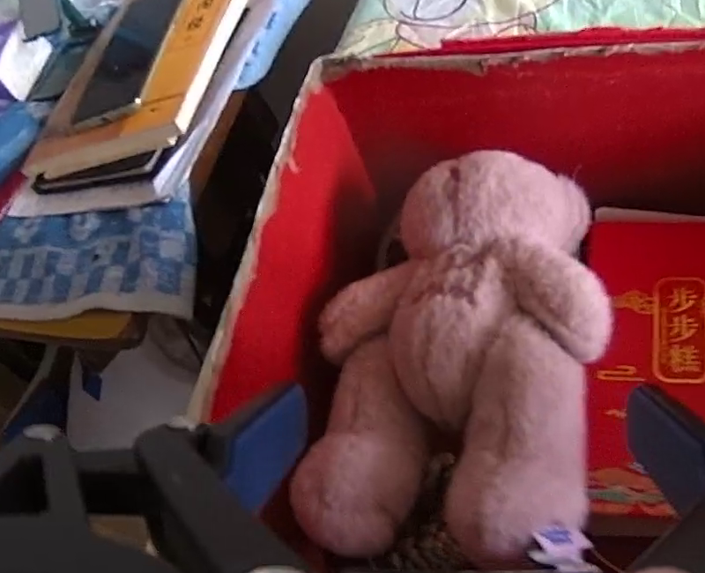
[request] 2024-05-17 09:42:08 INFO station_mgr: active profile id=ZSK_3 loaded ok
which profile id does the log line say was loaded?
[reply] the log line says profile ZSK_3 was loaded.
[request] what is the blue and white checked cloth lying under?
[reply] a stack of books and papers
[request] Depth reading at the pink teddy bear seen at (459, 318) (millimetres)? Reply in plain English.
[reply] About 198mm.
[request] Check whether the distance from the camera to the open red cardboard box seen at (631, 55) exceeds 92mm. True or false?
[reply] True
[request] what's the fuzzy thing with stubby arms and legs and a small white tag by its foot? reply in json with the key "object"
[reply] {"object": "teddy bear"}
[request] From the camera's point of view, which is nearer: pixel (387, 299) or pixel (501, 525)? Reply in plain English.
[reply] The nearer one is pixel (501, 525).
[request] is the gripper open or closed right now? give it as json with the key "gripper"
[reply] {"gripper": "open"}
